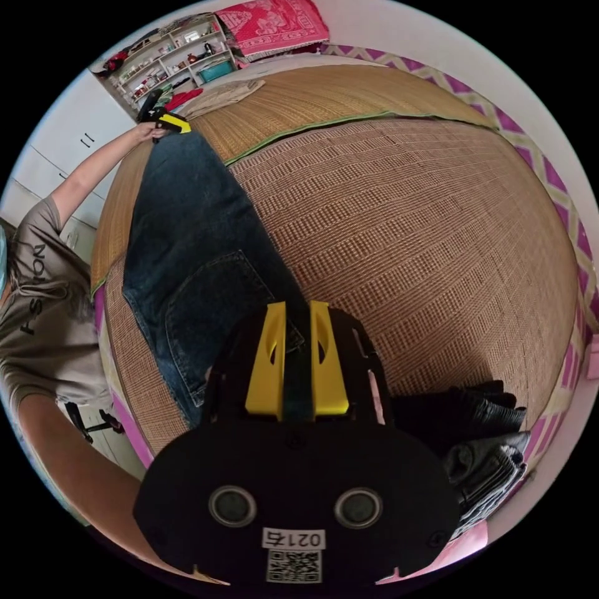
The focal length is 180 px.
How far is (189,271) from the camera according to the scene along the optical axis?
0.31m

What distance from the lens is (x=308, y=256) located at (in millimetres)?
293

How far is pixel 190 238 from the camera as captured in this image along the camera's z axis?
1.033 ft

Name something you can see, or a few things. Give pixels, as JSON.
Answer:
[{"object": "person", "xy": [37, 300]}]

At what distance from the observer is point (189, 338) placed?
0.29m

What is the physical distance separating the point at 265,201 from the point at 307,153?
6.85 inches

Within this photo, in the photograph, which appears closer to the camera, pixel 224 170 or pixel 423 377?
pixel 423 377

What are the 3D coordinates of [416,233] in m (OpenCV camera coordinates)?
(0.211, -0.134, 0.275)

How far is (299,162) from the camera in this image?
12.86 inches

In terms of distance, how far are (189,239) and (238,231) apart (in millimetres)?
117

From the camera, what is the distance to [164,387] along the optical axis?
297mm

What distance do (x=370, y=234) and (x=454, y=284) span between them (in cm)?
18.3

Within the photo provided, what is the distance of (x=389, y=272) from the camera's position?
0.894ft

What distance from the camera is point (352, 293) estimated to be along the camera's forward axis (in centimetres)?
27.6

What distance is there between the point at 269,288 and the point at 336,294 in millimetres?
108

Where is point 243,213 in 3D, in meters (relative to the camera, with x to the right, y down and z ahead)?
(-0.116, -0.182, 0.313)
